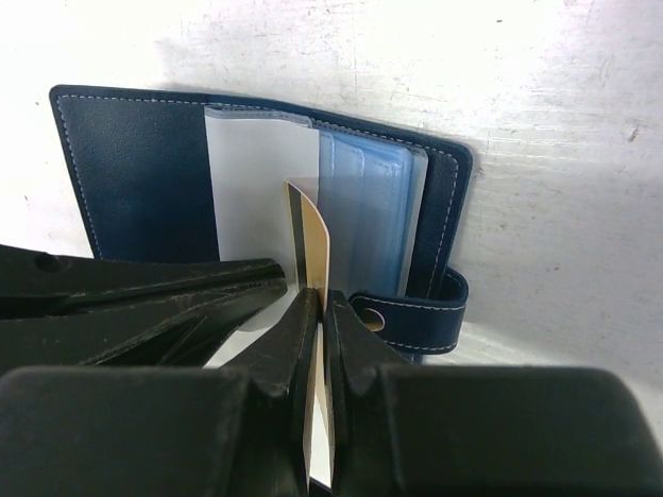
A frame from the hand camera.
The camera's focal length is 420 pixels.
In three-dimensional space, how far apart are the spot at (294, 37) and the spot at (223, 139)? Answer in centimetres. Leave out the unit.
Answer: 4.4
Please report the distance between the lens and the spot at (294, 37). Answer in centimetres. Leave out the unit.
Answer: 13.6
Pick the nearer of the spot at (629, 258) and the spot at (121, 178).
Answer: spot at (629, 258)
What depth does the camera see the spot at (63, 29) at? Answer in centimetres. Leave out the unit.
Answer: 19.8
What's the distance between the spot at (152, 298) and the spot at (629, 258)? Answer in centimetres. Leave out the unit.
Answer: 14.3
